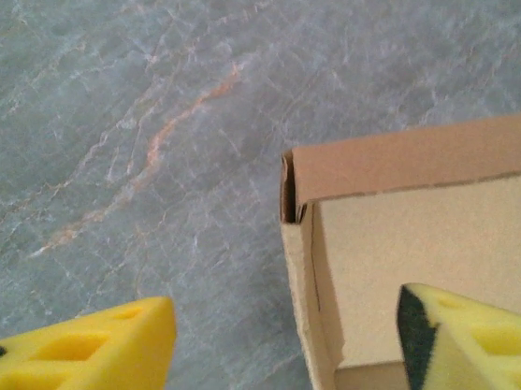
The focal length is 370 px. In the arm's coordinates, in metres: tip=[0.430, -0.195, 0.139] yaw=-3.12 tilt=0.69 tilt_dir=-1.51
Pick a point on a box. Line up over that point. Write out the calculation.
Box: pixel (468, 209)
Going straight down, the gripper lands at: (294, 276)
Gap right in the picture ~ 0.100 m
Gap up in the picture ~ 0.037 m
Picture right, in the arm's axes = (cos(yaw), sin(yaw)) = (cos(-3.12), sin(-3.12)) = (-1.000, -0.022)
Picture up, in the arm's axes = (-sin(yaw), cos(yaw)) = (0.022, -1.000)
Move = gap right * picture right + gap up * picture up = 0.100 * (-1.000, -0.022) + 0.037 * (0.022, -1.000) = (-0.099, -0.039) m
New position = tip + move = (0.430, -0.195) + (-0.099, -0.039) = (0.331, -0.234) m
Distance to move = sqrt((-0.099)**2 + (-0.039)**2) = 0.106 m
Already lined up (within 0.02 m)? 0.106 >= 0.02, so no
